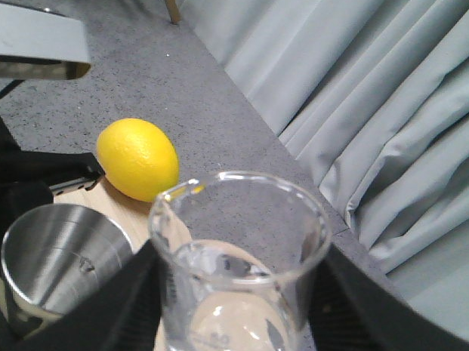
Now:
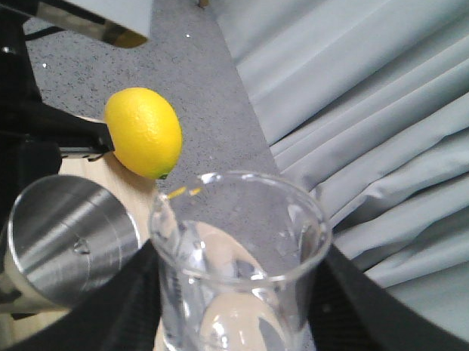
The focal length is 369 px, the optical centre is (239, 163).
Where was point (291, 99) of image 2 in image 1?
[285, 84]
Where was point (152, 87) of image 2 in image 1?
[143, 115]
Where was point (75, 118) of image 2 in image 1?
moved
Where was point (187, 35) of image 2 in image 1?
[168, 55]
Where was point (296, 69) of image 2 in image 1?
[281, 54]
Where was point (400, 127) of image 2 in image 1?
[400, 79]
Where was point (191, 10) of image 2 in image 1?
[166, 30]
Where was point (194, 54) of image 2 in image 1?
[179, 71]
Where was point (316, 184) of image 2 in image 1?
[333, 160]
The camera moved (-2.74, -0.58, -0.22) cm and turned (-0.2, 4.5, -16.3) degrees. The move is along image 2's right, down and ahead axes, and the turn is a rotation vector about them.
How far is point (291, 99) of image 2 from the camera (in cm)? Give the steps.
Match in image 1: (285, 84)
Lens distortion: small
Without the rotation = (285, 84) rotated by (0.2, -4.5, 16.3) degrees = (276, 95)
Parallax in x = 276 − 291 = -15 px
Pixels from centre = 276 − 239 = 37 px
Depth = (focal length × move right − pixels from centre × move ahead) / parallax = (369 × (-2.74) − 37 × (-0.22)) / (-15) = (-1011.06 − (-8.14)) / (-15) = -1002.92 / (-15) = 66.9 cm
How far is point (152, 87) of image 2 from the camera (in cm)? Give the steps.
Match in image 1: (143, 115)
Lens distortion: small
Without the rotation = (143, 115) rotated by (0.2, -4.5, 16.3) degrees = (130, 83)
Parallax in x = 130 − 152 = -22 px
Pixels from centre = 130 − 239 = -109 px
Depth = (focal length × move right − pixels from centre × move ahead) / parallax = (369 × (-2.74) − (-109) × (-0.22)) / (-22) = (-1011.06 − 23.98) / (-22) = -1035.04 / (-22) = 47.0 cm
